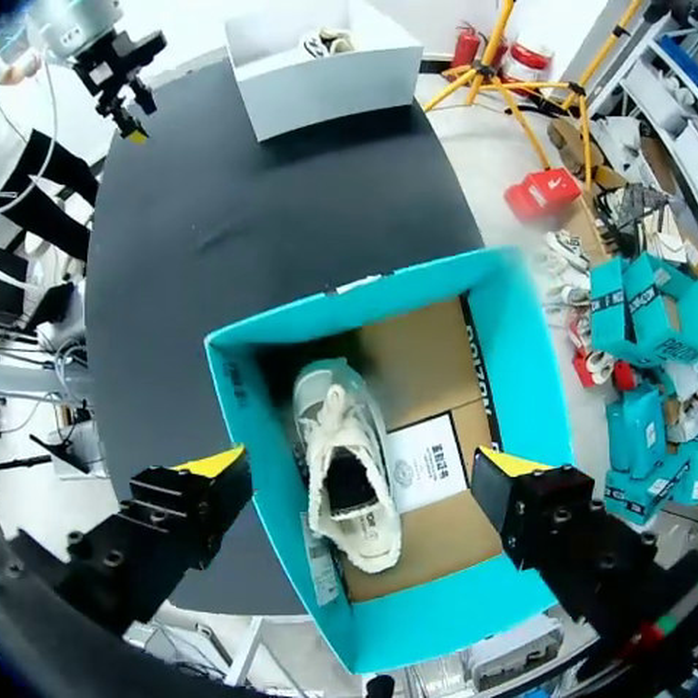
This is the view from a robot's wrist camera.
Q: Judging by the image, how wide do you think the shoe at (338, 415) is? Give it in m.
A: 0.076 metres or so.
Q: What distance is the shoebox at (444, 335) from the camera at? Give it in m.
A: About 0.387 metres.
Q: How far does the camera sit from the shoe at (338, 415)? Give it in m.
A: Looks like 0.300 metres.
